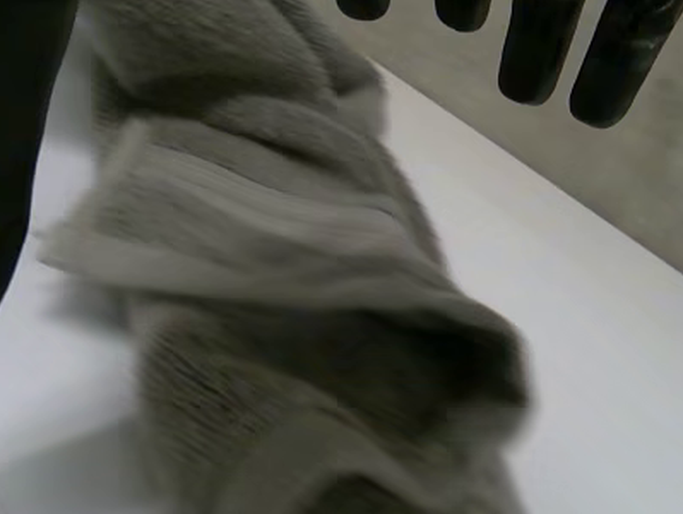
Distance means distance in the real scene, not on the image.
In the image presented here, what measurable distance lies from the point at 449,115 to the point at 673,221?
22.3cm

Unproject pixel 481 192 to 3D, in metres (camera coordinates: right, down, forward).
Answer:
(0.111, -0.050, 0.535)

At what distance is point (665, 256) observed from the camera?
1.857 ft

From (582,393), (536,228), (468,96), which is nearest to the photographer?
(582,393)

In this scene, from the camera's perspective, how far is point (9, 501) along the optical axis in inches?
9.25

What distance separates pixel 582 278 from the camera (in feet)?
1.571

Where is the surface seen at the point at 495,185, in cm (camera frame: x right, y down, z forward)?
(12.6, -5.8, 55.5)

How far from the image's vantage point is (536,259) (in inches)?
18.66

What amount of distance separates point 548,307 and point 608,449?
0.107 m

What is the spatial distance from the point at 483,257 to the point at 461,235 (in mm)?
24

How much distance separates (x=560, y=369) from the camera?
380 millimetres

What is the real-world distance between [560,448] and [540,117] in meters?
0.367

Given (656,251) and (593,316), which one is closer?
(593,316)

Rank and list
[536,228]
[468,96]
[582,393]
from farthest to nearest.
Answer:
[468,96] → [536,228] → [582,393]

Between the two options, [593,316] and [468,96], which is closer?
[593,316]

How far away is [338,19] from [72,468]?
59.4 cm

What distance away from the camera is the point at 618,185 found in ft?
1.910

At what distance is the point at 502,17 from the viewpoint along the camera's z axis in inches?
24.38

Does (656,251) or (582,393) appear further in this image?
(656,251)

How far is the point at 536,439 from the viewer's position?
0.328m

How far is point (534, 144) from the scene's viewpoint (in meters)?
0.621

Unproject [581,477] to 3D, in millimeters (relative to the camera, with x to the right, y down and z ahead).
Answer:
(114, 105, 320)

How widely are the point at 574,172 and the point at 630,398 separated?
0.892 feet
